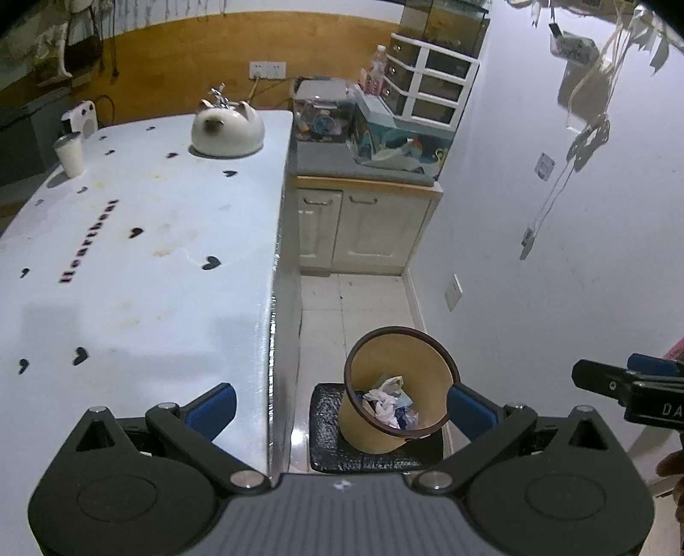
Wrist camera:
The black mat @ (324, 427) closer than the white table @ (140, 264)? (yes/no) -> no
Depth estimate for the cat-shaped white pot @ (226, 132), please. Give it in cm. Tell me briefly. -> It's about 55.7 centimetres away.
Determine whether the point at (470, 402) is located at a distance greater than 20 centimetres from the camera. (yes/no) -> no
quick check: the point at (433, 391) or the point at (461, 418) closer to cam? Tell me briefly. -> Pretty sure it's the point at (461, 418).
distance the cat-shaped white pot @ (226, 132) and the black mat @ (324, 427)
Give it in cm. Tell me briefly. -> Just about 74.9 centimetres.
